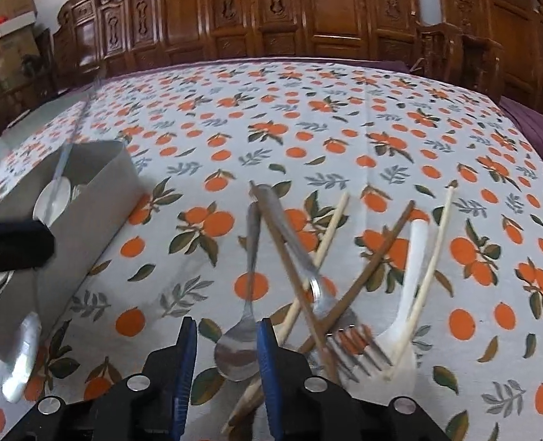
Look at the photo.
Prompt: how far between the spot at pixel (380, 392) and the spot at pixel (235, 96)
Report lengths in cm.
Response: Somewhere around 43 centimeters.

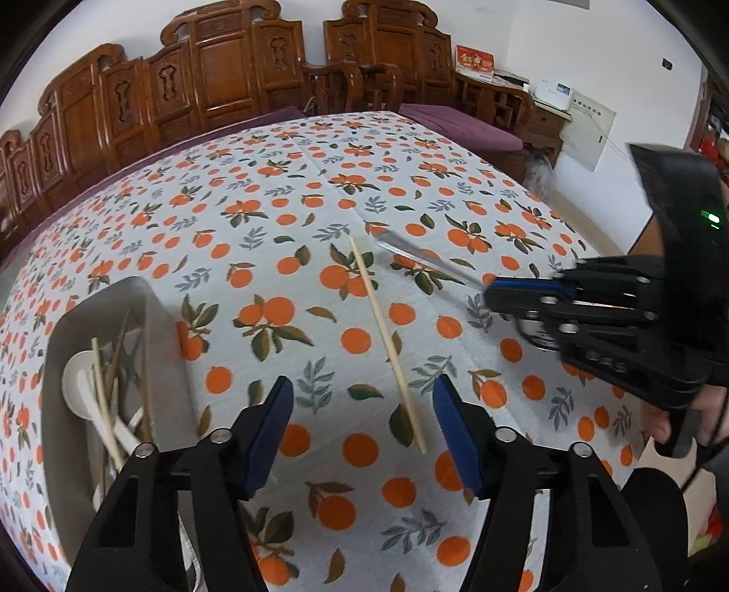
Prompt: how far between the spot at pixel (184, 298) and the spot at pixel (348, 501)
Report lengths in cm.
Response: Somewhere around 21 centimeters.

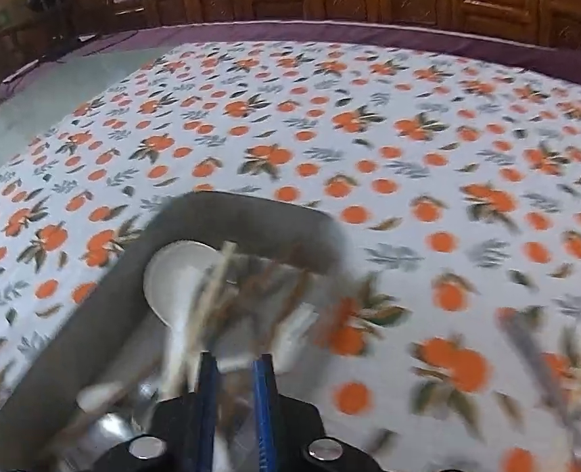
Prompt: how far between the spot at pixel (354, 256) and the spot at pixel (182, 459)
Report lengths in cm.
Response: Somewhere around 22 centimeters.

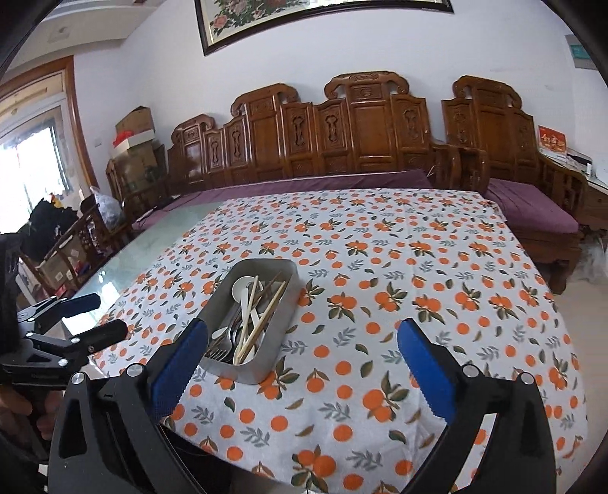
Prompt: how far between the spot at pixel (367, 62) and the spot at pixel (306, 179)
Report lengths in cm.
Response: Somewhere around 88 centimeters.

